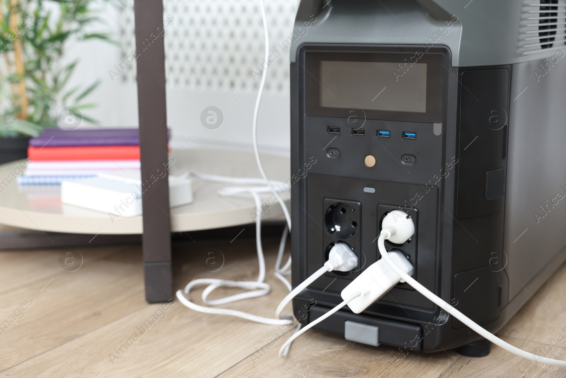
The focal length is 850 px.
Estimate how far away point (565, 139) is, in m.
1.48
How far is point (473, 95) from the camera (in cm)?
122.7
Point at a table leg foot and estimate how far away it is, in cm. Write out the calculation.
Location: (158, 281)
Edges: (158, 261), (158, 301)
Span in pixels = 301 - 261 = 40 px
Real span ~ 7.1 cm
Depth = focal length * real span / span in pixels = 850 * 7.1 / 40 = 150.9 cm
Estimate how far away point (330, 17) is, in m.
1.29
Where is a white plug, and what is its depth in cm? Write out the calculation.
Location: (376, 281)
Edges: (348, 303), (406, 258)
Span in pixels = sqrt((406 - 348)**2 + (303 - 258)**2) = 73 px
Real span ~ 11.1 cm
Depth = focal length * real span / span in pixels = 850 * 11.1 / 73 = 129.2 cm
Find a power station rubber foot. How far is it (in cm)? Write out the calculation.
Location: (475, 349)
Edges: (457, 351), (491, 346)
Span in pixels = sqrt((491 - 457)**2 + (351 - 346)**2) = 34 px
Real span ~ 5.4 cm
Depth = focal length * real span / span in pixels = 850 * 5.4 / 34 = 135.0 cm
